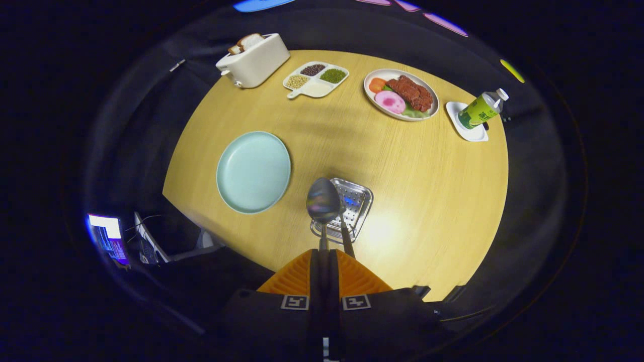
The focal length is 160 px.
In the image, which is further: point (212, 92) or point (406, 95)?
point (212, 92)

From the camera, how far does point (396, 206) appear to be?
0.31 meters

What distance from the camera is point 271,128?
14.83 inches

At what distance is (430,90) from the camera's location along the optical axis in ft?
0.97

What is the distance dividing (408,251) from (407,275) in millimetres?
71

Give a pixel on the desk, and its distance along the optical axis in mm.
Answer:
[427,201], 301 mm

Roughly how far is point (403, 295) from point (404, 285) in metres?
0.33

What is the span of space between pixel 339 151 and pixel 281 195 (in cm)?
16.3

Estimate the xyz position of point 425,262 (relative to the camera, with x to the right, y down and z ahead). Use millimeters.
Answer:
(221, 191, 283)

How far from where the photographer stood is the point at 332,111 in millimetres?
359

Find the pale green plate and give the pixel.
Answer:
[253,172]

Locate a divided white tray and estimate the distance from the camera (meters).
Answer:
(315, 80), 0.363 meters

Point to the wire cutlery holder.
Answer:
(352,206)

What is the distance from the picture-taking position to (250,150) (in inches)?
14.50

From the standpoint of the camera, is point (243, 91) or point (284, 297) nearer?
point (284, 297)

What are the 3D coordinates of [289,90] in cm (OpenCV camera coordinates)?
(-10.6, -32.1, 38.7)

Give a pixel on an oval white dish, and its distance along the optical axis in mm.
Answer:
(401, 94), 310 mm

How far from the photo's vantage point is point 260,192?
0.36 metres

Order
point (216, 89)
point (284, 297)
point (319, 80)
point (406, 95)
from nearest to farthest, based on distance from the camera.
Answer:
point (284, 297), point (406, 95), point (319, 80), point (216, 89)

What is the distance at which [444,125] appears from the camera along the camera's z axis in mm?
309

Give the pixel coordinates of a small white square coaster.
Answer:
(468, 131)

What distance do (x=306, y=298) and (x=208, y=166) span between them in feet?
1.63

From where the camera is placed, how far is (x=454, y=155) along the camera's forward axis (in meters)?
0.30
